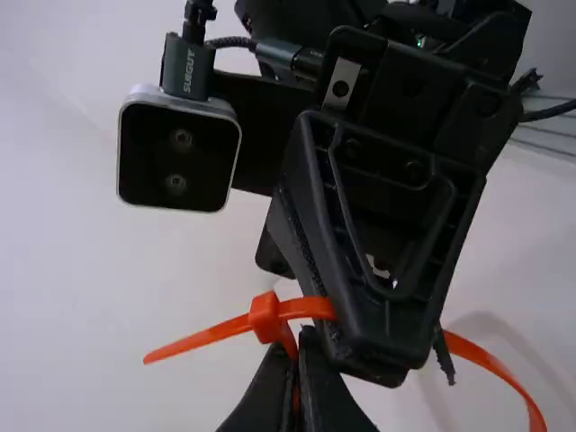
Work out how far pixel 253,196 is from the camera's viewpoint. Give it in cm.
94.2
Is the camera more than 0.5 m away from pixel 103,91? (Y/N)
Y
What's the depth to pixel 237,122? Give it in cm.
13.0
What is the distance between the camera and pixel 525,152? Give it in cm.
67.0
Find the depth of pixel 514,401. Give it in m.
0.379
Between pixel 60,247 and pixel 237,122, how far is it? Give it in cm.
54.7
